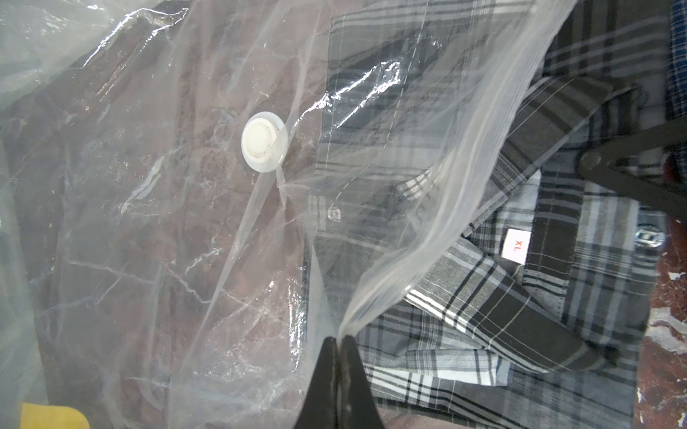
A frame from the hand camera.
the valve located at (264, 141) distance to camera ... 10 in
pixel (389, 388) distance from the valve located at (264, 141) ... 9 in
Distance (pixel (258, 310), pixel (268, 256)) ... 2 in
less depth (pixel (548, 130) vs pixel (258, 310)) ... pixel (548, 130)
larger camera distance pixel (94, 270) or pixel (376, 45) ... pixel (94, 270)
proximity winner pixel (255, 285) vs pixel (389, 388) ... pixel (389, 388)
